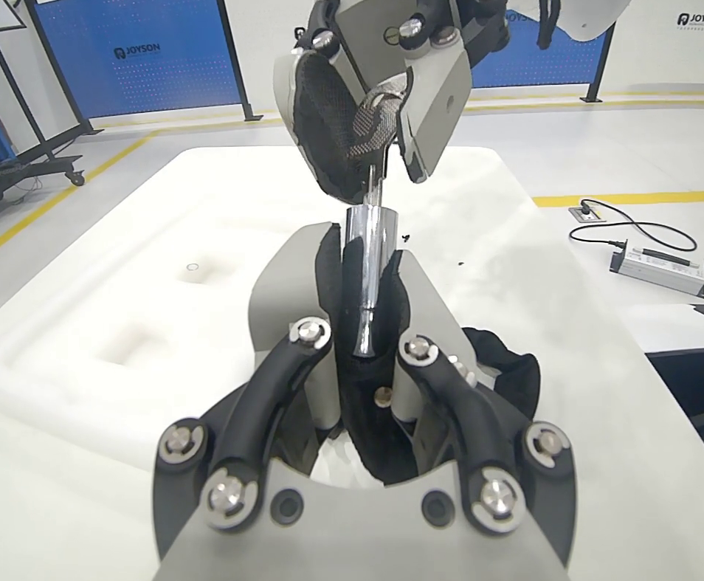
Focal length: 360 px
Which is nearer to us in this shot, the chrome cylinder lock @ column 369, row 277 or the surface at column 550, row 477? the surface at column 550, row 477
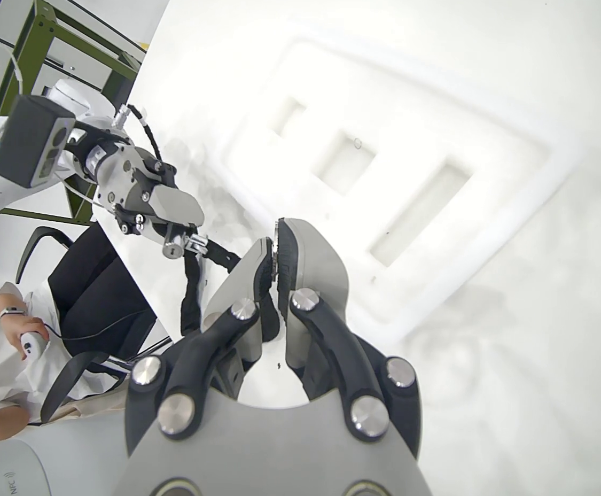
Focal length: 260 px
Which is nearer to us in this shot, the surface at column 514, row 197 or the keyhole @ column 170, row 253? the surface at column 514, row 197
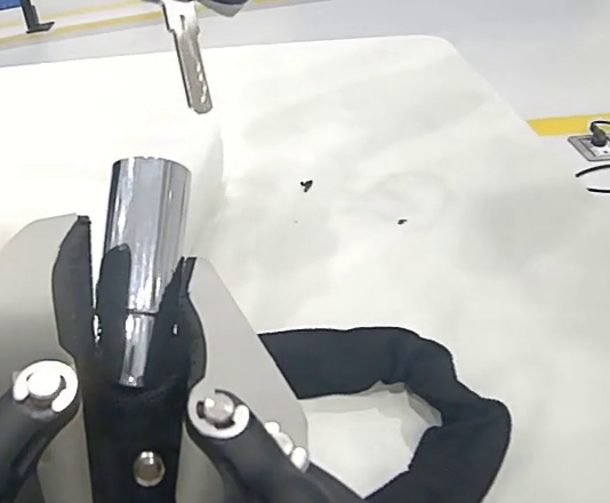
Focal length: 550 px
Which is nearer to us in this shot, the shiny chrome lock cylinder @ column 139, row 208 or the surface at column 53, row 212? the shiny chrome lock cylinder @ column 139, row 208
